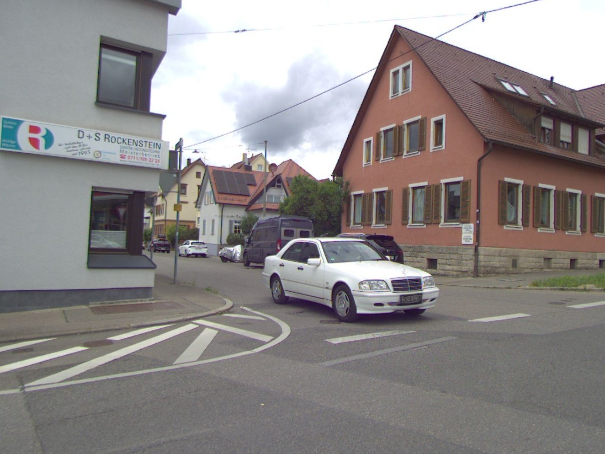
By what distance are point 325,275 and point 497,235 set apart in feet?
35.4

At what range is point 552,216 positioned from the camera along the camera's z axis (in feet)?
60.3

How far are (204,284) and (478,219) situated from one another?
381 inches

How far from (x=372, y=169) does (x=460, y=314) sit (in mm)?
13904

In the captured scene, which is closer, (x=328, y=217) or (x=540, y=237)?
(x=540, y=237)

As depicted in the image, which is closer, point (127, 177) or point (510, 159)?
point (127, 177)

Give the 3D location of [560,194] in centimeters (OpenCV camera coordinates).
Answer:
(1054, -131, 1874)

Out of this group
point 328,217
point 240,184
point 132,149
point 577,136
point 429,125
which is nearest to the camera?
point 132,149

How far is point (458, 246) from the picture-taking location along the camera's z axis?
16.7 meters

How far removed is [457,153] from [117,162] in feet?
40.6

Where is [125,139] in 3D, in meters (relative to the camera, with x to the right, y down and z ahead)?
(-3.70, -1.75, 9.25)

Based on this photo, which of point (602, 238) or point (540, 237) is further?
point (602, 238)

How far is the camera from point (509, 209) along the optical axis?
17322mm

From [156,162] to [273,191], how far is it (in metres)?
36.9

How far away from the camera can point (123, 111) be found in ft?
30.7

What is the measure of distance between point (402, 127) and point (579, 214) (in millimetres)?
8247

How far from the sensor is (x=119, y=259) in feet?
31.1

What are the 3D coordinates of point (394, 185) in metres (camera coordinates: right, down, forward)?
(4.06, -1.77, 19.99)

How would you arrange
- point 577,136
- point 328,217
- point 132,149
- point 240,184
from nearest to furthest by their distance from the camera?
1. point 132,149
2. point 577,136
3. point 328,217
4. point 240,184

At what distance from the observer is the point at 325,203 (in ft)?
89.1

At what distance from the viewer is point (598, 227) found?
2061 centimetres

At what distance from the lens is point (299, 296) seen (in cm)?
900

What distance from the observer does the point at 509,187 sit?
19872 millimetres
